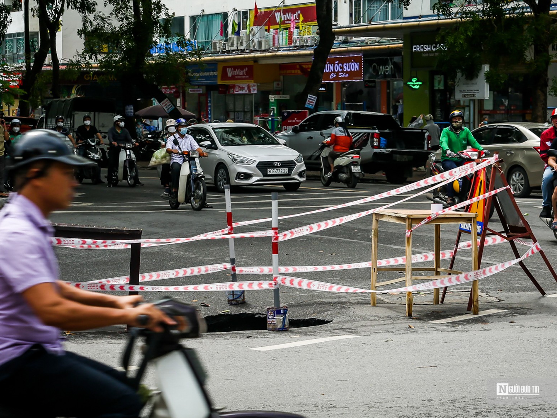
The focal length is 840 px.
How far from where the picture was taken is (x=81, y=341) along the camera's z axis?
705cm

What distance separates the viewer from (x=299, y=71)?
45320mm

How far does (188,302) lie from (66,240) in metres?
1.74

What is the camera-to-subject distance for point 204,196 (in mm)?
16568

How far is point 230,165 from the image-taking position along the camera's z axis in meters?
20.3

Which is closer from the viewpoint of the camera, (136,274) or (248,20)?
(136,274)

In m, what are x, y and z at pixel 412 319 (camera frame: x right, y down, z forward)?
(1.23, 1.01, 7.71)

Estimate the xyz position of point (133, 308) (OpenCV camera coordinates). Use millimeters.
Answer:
(-486, 332, 2834)

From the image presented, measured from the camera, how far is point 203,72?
4904cm

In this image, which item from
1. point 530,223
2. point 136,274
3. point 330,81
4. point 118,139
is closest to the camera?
point 136,274

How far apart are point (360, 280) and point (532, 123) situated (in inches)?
482

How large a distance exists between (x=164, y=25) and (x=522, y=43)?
52.1ft

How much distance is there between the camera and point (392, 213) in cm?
780

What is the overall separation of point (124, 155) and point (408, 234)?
1641 cm

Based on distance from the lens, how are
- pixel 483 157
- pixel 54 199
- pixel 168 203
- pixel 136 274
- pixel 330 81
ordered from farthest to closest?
pixel 330 81 > pixel 168 203 > pixel 483 157 > pixel 136 274 > pixel 54 199

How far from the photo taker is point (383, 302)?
8.54 meters

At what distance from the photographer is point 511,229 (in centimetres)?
822

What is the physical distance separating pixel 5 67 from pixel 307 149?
10.6 metres

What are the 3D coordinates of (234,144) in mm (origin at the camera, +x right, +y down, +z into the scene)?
(-1104, -1624, 21263)

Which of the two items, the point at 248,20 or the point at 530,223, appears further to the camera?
the point at 248,20

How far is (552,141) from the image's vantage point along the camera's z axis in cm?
1223

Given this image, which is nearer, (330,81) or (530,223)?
(530,223)

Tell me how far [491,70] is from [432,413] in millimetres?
21247
